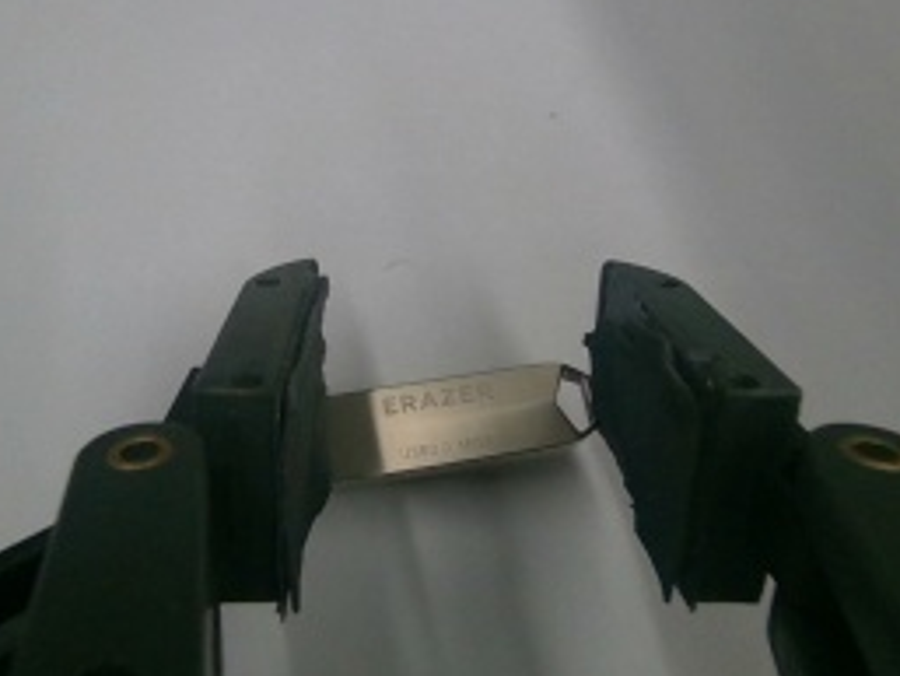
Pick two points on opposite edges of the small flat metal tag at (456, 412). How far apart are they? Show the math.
Real size: about 1.0 cm
Endpoints: (451, 379), (464, 463)
Apparent size = sqrt((464 - 451)^2 + (463 - 379)^2) = 85 px
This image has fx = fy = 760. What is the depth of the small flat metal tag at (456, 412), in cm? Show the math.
Depth = focal length * real size / apparent size = 760 * 1.0 / 85 = 8.9 cm
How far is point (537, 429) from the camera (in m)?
0.092
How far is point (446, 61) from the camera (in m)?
0.150
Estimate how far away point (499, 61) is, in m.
0.152
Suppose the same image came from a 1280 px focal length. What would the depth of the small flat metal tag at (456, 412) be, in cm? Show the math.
Depth = focal length * real size / apparent size = 1280 * 1.0 / 85 = 15.1 cm
